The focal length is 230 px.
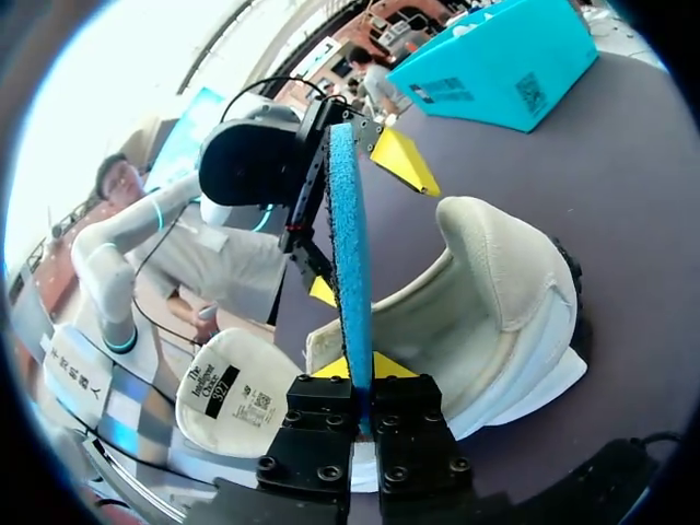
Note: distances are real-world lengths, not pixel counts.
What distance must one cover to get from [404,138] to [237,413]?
184 millimetres

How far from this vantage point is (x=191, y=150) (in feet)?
3.238

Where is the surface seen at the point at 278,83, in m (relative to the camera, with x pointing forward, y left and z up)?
(4.570, 2.445, 5.211)

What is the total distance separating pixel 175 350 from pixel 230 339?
2.518 m

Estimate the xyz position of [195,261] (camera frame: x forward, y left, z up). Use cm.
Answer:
(68.1, 62.6, 2.6)

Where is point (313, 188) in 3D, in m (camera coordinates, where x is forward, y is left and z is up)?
(0.173, 0.042, 0.064)

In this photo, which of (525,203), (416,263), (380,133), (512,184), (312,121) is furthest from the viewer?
(416,263)

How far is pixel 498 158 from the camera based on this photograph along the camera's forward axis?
0.728 ft

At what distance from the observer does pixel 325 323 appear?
36.5 centimetres

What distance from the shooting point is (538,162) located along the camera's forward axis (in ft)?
0.558

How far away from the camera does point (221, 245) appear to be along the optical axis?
2.376 ft

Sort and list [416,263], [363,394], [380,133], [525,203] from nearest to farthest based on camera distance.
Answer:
[363,394] < [380,133] < [525,203] < [416,263]

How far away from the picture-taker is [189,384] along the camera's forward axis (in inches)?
3.36

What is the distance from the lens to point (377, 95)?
1.474 m

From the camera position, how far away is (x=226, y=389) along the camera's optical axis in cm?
10.2

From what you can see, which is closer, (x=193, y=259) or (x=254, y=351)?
(x=254, y=351)

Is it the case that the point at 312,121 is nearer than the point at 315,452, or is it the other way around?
the point at 315,452

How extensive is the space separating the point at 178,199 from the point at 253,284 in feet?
1.375

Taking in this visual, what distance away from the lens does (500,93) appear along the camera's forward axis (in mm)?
173

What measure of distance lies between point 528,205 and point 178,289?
40.73 inches

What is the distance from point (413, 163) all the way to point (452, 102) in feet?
1.051

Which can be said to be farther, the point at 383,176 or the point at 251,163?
the point at 383,176

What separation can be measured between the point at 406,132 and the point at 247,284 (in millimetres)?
724
